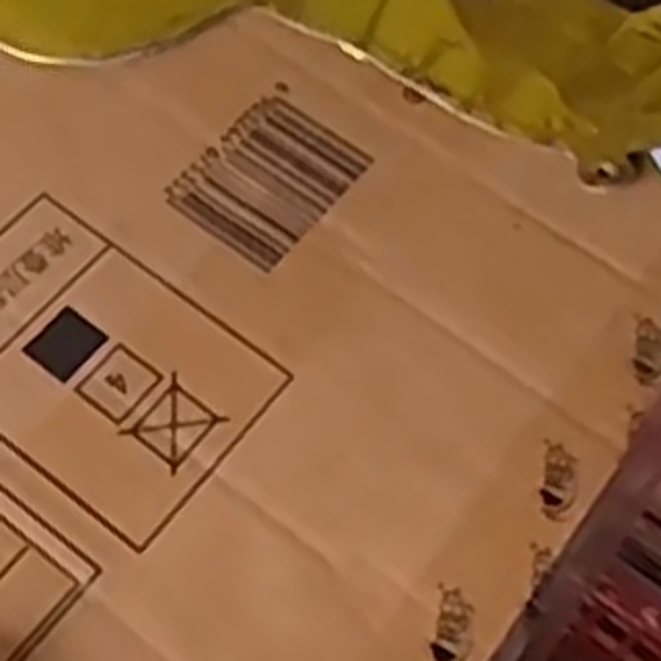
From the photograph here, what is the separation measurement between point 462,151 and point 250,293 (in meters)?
0.086

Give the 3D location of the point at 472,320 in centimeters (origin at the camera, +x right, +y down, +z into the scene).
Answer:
(3.9, -0.3, 39.3)

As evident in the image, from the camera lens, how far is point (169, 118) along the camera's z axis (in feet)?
1.345

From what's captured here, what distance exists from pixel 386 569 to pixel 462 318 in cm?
7.8

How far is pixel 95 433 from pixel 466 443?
0.320ft

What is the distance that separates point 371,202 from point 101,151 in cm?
8.1

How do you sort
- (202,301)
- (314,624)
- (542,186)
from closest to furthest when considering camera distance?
(314,624)
(202,301)
(542,186)

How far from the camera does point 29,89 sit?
0.405 m

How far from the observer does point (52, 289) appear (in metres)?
0.373

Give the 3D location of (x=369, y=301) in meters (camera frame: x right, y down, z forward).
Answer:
(0.011, -0.008, 0.390)

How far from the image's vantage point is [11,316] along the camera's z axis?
36.7 cm

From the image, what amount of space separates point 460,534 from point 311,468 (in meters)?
0.040

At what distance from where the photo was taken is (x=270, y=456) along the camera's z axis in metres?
0.360

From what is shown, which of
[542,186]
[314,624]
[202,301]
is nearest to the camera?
[314,624]

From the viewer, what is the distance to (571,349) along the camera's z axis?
0.393 meters

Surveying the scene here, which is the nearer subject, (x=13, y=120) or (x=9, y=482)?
(x=9, y=482)

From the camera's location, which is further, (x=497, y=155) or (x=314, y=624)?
(x=497, y=155)

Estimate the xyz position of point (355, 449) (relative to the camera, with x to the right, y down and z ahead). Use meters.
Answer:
(0.006, 0.031, 0.364)

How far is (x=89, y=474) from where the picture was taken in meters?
0.348

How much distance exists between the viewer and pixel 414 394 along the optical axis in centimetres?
37.6

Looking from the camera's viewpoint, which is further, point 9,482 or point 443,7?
point 443,7

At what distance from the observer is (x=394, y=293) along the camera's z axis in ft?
1.288

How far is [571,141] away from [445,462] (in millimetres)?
119
